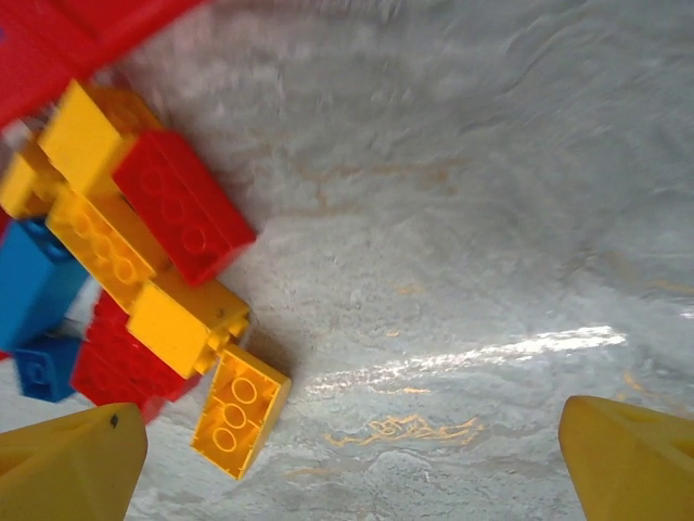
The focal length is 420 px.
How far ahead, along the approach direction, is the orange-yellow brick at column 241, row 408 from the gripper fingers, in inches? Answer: 3.2 in.
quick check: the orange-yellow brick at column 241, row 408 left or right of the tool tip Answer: Left.
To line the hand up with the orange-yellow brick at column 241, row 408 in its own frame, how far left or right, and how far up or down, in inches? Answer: Left by 2.0 in / down by 2.9 in.
